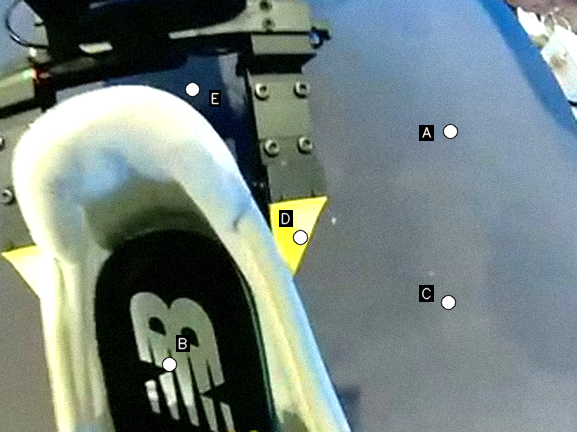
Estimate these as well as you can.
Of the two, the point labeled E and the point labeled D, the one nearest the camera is the point labeled D.
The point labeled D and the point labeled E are 0.125 m apart.
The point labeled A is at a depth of 0.229 m.
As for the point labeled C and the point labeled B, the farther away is the point labeled C.
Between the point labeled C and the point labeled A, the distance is 0.113 m.
